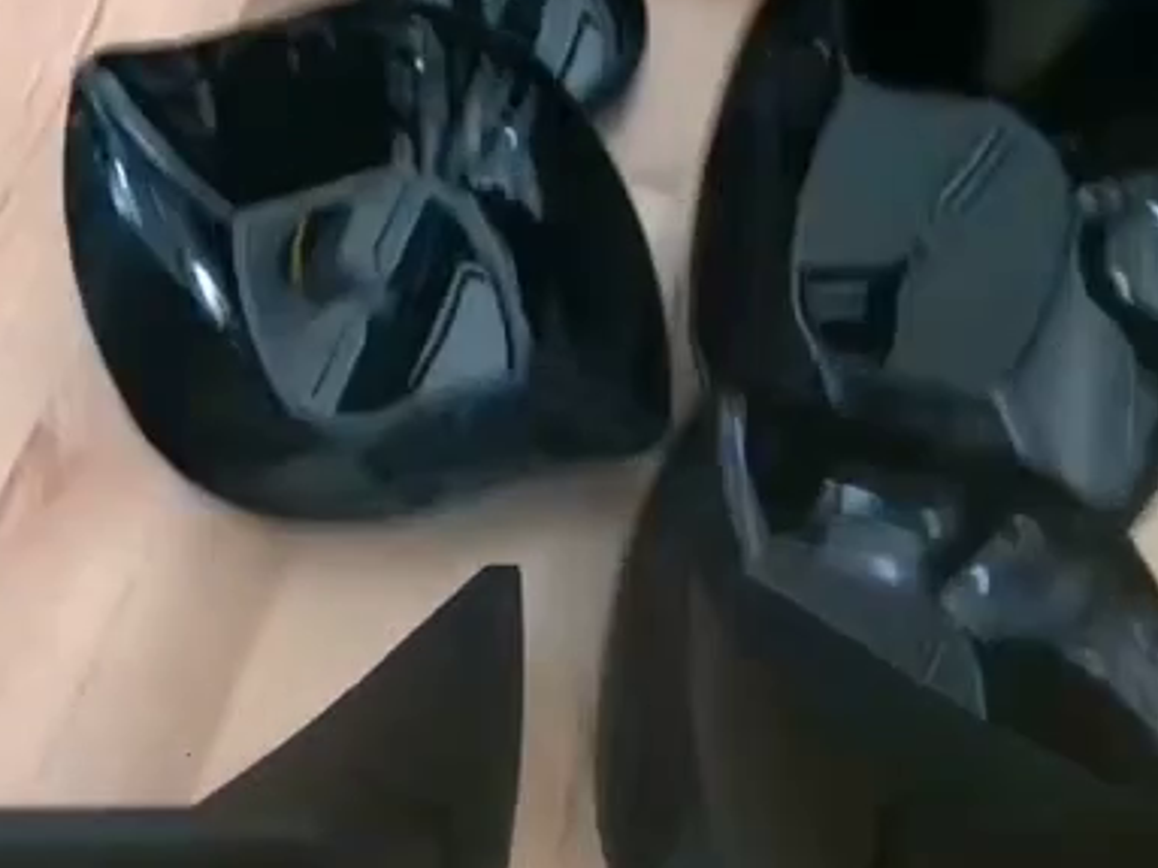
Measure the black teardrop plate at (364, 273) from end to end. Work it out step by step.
Physical size ≈ 8.4 cm
Edges: (86, 315), (629, 208)
Apparent size = √((629 − 86)² + (315 − 208)²) = 553 px
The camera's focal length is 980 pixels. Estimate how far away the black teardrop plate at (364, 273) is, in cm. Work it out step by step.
Distance from the camera = focal length × physical size / apparent size = 980 × 8.4 / 553 = 14.9 cm
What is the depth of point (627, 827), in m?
0.133
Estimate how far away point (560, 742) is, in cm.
16.0
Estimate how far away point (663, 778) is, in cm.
13.0
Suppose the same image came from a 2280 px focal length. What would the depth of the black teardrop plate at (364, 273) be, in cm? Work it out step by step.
Distance from the camera = focal length × physical size / apparent size = 2280 × 8.4 / 553 = 34.6 cm
